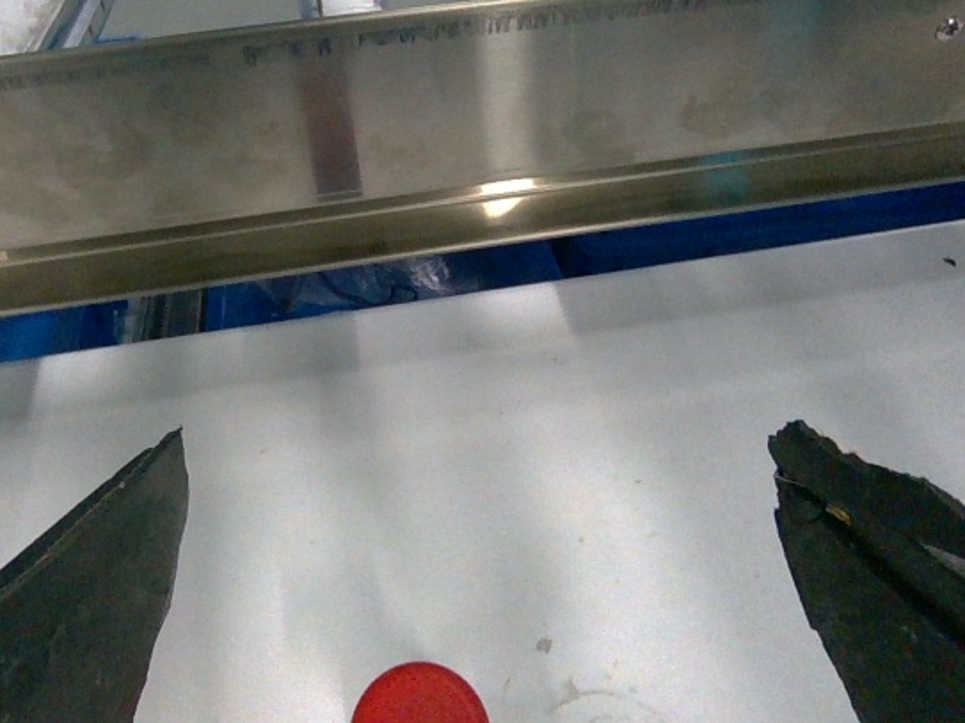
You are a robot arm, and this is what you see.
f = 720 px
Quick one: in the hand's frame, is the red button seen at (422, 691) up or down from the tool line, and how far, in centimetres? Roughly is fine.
12 cm down
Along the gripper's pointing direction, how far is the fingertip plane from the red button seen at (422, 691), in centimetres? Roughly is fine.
4 cm
